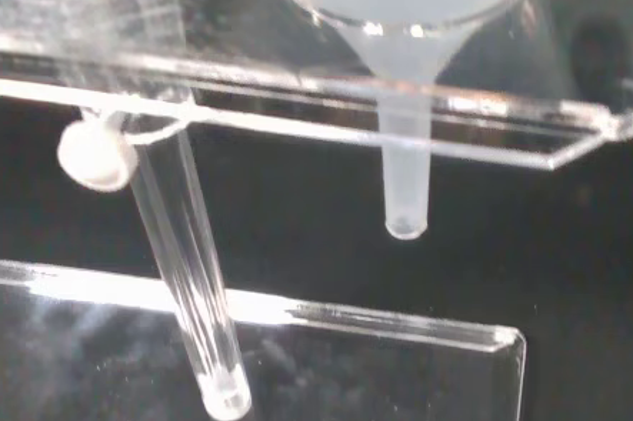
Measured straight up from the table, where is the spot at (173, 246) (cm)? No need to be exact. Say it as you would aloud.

ten centimetres

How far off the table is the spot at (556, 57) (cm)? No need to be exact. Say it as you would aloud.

eighteen centimetres

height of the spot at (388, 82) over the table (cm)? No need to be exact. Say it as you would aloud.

eighteen centimetres

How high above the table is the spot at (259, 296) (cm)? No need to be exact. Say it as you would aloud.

zero centimetres

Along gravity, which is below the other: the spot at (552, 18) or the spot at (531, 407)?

the spot at (531, 407)

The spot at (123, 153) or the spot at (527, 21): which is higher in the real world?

the spot at (527, 21)

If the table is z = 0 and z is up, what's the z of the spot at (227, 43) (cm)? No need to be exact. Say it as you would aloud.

eighteen centimetres

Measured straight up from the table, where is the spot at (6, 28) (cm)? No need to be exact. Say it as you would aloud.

eighteen centimetres

